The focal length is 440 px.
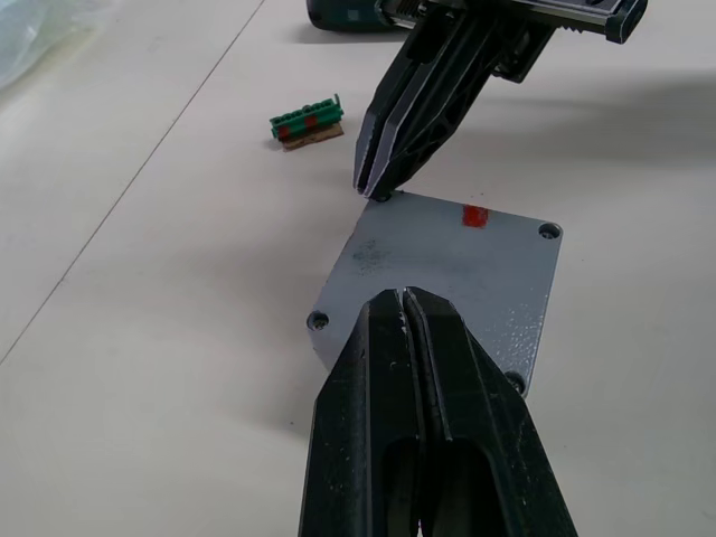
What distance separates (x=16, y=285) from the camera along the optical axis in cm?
23.6

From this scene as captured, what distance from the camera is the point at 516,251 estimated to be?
6.24 inches

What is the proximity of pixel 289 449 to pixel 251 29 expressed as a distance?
335 millimetres

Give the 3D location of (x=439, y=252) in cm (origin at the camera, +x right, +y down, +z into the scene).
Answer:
(2.9, -0.6, 16.1)

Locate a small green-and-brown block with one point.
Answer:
[305, 122]

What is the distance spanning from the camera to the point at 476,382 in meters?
0.064

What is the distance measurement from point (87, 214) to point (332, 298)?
19.2 centimetres

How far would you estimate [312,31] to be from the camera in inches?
13.79

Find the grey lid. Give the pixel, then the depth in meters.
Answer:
[448, 279], 0.155 meters

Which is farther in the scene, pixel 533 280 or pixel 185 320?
pixel 185 320

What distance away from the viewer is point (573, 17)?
0.437 feet

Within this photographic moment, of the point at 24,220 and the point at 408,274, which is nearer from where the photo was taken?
the point at 408,274

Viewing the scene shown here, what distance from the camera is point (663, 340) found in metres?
0.183

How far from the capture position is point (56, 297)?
0.229 metres

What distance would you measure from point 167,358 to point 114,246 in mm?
87

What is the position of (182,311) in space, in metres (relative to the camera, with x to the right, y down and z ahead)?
(-0.088, 0.022, 0.216)

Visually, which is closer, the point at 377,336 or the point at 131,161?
the point at 377,336

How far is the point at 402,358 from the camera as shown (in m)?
0.067

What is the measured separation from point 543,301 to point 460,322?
8.5 cm
